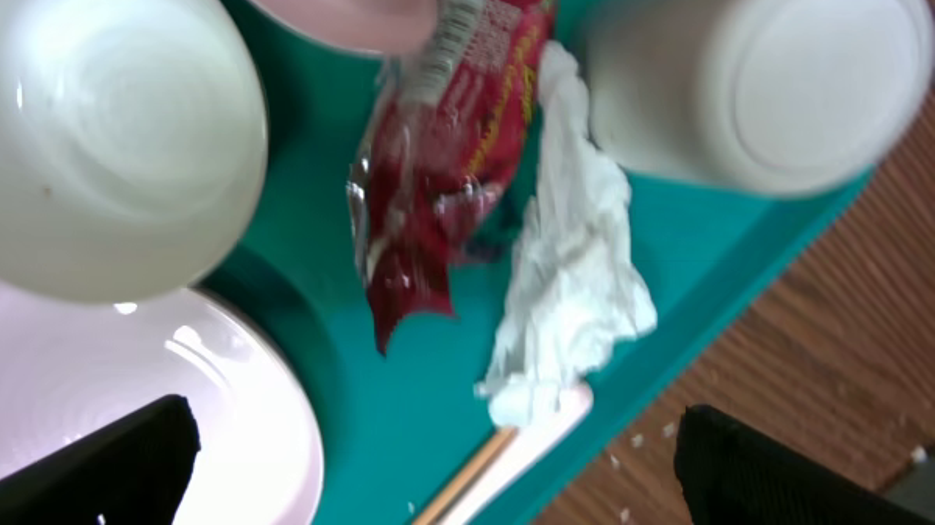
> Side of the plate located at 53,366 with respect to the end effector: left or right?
Left.
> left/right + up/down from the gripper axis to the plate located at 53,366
Left by 6.7 in, down by 2.9 in.
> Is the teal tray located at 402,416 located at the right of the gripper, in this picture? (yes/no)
No.
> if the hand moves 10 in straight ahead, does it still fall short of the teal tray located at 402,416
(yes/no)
No.
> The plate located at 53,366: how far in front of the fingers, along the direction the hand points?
4.2 in.
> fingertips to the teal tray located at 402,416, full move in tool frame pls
Left by 0.6 in, down by 4.2 in, forward by 4.4 in.
